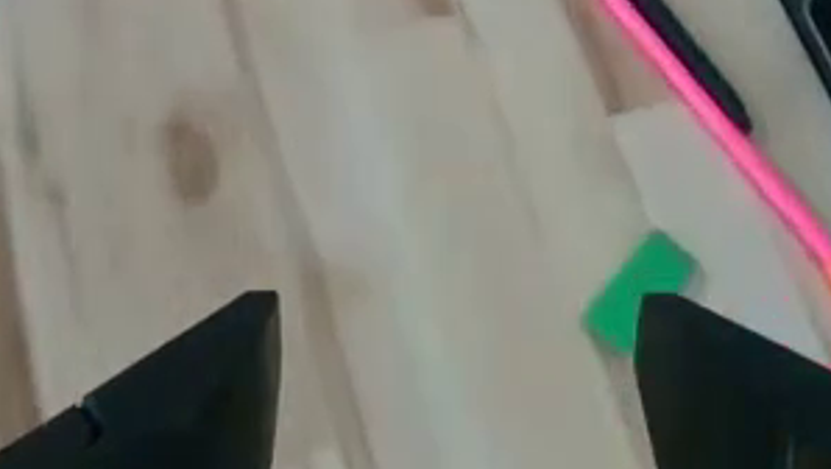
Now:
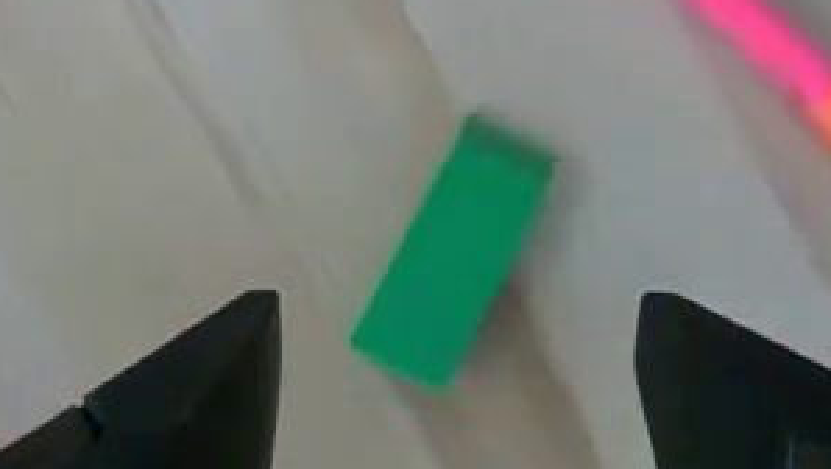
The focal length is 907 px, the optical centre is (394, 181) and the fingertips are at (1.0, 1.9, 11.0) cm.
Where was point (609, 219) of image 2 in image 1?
[717, 299]
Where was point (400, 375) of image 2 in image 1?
[601, 346]
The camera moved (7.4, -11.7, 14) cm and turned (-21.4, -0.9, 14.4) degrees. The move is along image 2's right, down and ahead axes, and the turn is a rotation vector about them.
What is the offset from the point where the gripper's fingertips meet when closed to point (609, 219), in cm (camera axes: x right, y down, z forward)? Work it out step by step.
In image 1: (717, 299)
Lens distortion: small
Corrected for the turn = (717, 299) rotated by (21.4, 0.9, -14.4) degrees = (722, -133)
Parallax in y = -133 − 219 = -352 px
Pixels from centre = -133 − 181 = -314 px
Depth = (focal length × move down − pixels from centre × move ahead) ÷ parallax = (907 × (-11.7) − (-314) × 14) ÷ (-352) = (-10611.9 − (-4396)) ÷ (-352) = -6215.9 ÷ (-352) = 17.7 cm
Right of the camera = (x − centre x) × depth ÷ focal length = (609 − 394) × 17.7 ÷ 907 = 4.2 cm
Down from the camera = (y − centre y) × depth ÷ focal length = (219 − 181) × 17.7 ÷ 907 = 0.7 cm
Offset = (right, down, depth) − fingertips = (4.2, 0.7, 17.7) − (1.0, 1.9, 11.0) = (3.2, -1.2, 6.7) cm
Would closing now pinch that exact spot? no
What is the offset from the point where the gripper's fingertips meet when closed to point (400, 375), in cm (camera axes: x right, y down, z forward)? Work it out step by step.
In image 1: (601, 346)
Lens distortion: small
Corrected for the turn = (601, 346) rotated by (21.4, 0.9, -14.4) degrees = (611, -53)
Parallax in y = -53 − 375 = -428 px
Pixels from centre = -53 − 181 = -234 px
Depth = (focal length × move down − pixels from centre × move ahead) ÷ parallax = (907 × (-11.7) − (-234) × 14) ÷ (-428) = (-10611.9 − (-3276)) ÷ (-428) = -7335.9 ÷ (-428) = 17.1 cm
Right of the camera = (x − centre x) × depth ÷ focal length = (400 − 394) × 17.1 ÷ 907 = 0.1 cm
Down from the camera = (y − centre y) × depth ÷ focal length = (375 − 181) × 17.1 ÷ 907 = 3.7 cm
Offset = (right, down, depth) − fingertips = (0.1, 3.7, 17.1) − (1.0, 1.9, 11.0) = (-0.9, 1.8, 6.1) cm
Would closing now pinch that exact spot? no
